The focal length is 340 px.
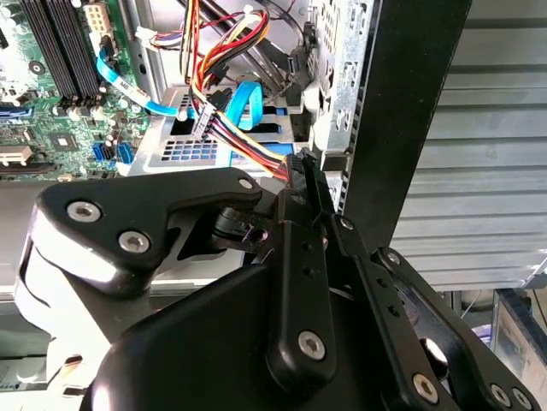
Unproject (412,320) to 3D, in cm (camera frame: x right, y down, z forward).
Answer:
(4.5, 3.8, 10.9)

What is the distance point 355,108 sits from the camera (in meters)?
0.16

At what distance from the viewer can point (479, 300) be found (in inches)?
28.91

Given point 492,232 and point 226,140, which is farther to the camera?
point 492,232

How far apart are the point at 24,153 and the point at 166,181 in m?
0.31

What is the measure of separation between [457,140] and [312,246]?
1.142 ft

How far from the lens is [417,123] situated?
6.22 inches

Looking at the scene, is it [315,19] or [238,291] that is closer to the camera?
[238,291]

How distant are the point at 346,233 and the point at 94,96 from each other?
0.886 ft

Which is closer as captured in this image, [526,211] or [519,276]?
[526,211]

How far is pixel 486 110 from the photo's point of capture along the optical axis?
350 mm

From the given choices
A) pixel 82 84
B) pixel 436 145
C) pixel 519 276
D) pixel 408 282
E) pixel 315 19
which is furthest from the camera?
pixel 519 276

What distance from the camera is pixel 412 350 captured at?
7.6 centimetres

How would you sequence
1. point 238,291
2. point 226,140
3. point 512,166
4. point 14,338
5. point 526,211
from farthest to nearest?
point 14,338 > point 526,211 > point 512,166 > point 226,140 > point 238,291

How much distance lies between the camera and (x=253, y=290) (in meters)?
0.08

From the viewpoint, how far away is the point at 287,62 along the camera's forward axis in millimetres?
237

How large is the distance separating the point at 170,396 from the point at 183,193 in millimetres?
53

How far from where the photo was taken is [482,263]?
1.731 feet

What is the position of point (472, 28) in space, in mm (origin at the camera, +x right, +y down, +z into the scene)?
(177, -155, 295)

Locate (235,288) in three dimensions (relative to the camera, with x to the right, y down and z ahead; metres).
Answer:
(-0.009, 0.020, 0.079)

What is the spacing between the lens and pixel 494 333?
2.219 feet

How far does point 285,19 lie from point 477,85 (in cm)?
20.5

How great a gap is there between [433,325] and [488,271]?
21.27 inches
